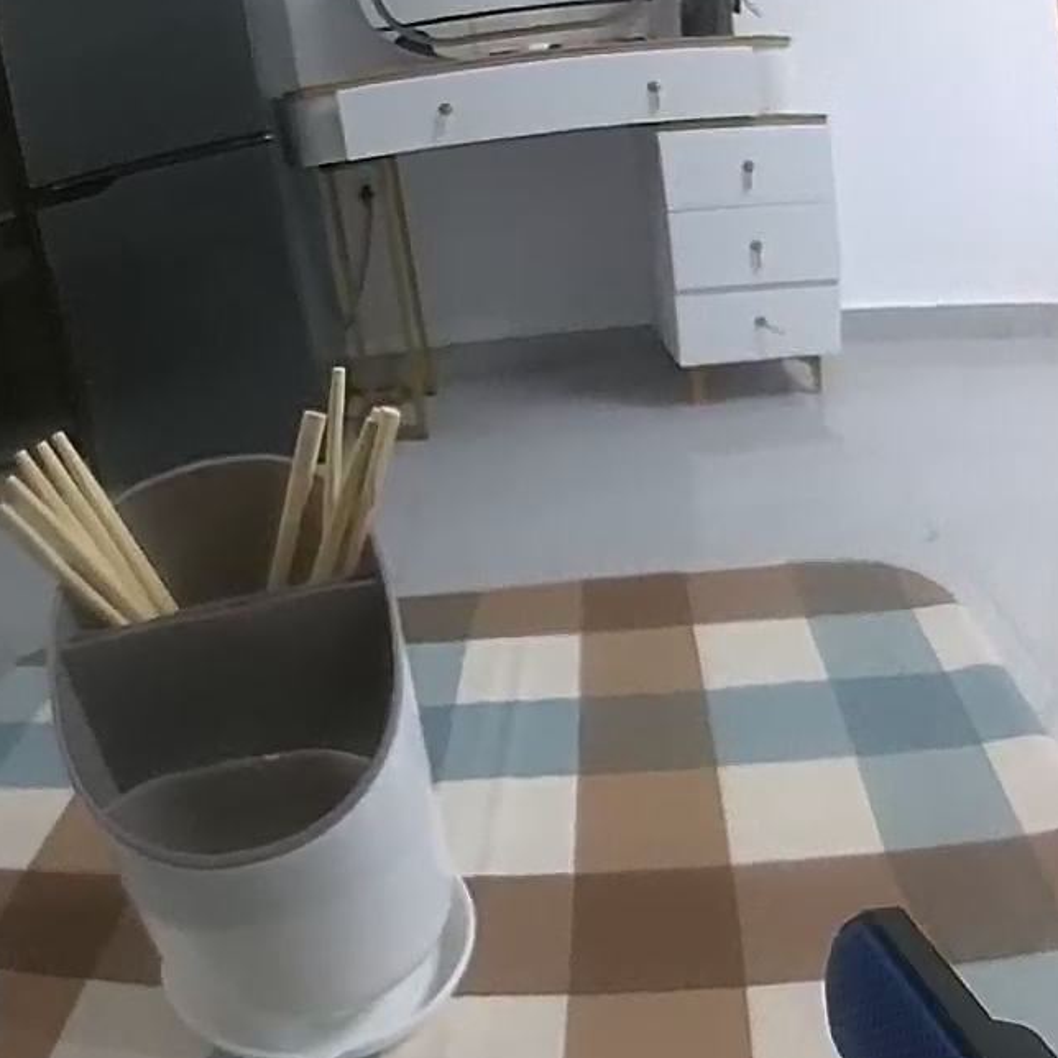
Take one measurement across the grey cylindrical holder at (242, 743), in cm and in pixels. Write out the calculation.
Physical span ≈ 10.2 cm
Edge pixels: (89, 808), (419, 725)
Span in pixels = sqrt((419 - 89)^2 + (808 - 725)^2) = 340 px
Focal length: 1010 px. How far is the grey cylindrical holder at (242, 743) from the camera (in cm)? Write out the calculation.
Depth = focal length * physical span / span in pixels = 1010 * 10.2 / 340 = 30.3 cm
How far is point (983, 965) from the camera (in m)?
0.304
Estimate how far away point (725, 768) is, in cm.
43.2
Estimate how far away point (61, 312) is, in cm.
183.1
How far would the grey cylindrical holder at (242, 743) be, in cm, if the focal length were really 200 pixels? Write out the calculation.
Depth = focal length * physical span / span in pixels = 200 * 10.2 / 340 = 6.0 cm
